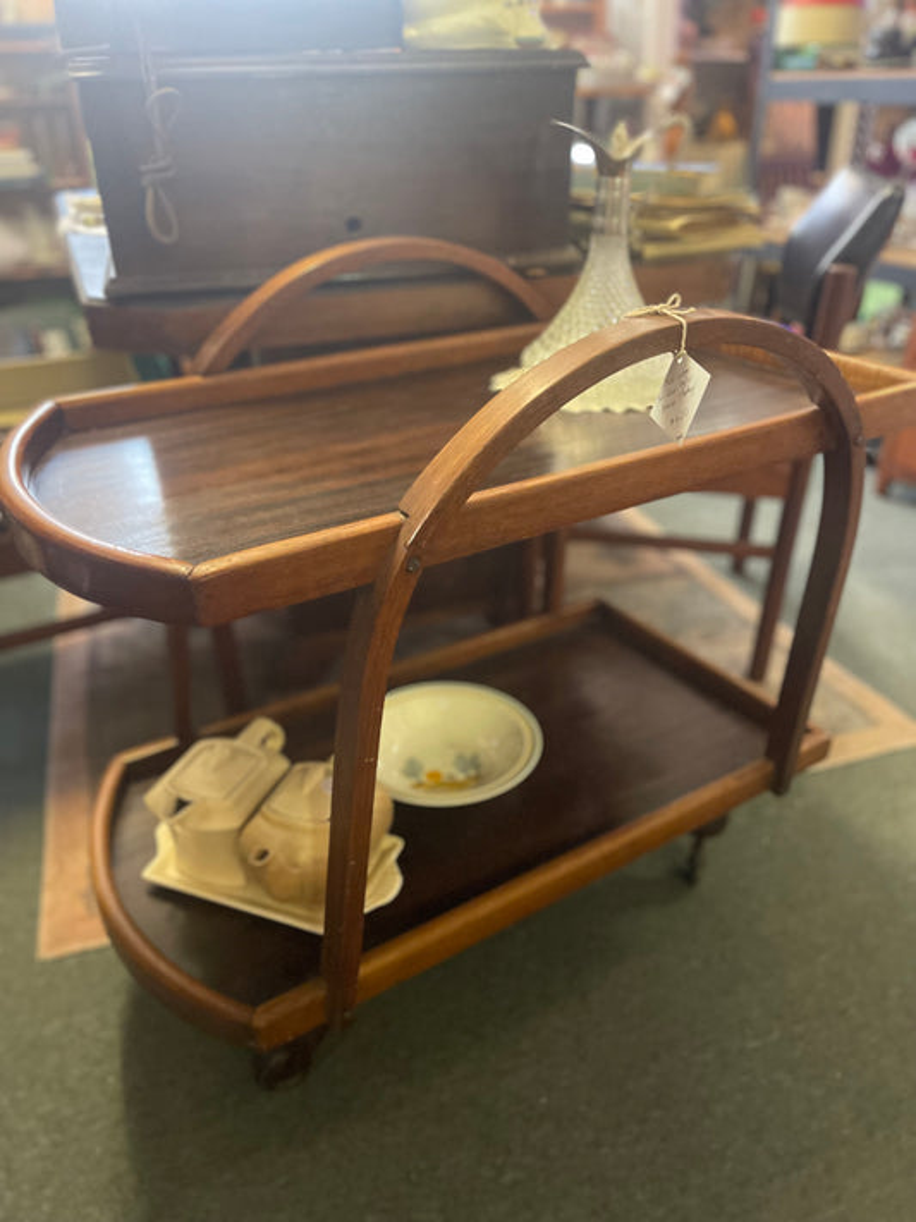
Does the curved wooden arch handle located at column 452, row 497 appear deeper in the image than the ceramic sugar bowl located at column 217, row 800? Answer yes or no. no
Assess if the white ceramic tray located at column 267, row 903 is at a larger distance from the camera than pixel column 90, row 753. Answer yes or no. no
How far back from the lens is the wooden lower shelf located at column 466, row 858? 38.1 inches
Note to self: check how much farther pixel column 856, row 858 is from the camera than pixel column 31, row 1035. 6.6 inches
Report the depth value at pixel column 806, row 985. 41.9 inches
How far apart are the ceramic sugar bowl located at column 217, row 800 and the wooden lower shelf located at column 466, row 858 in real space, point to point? 8.1 inches
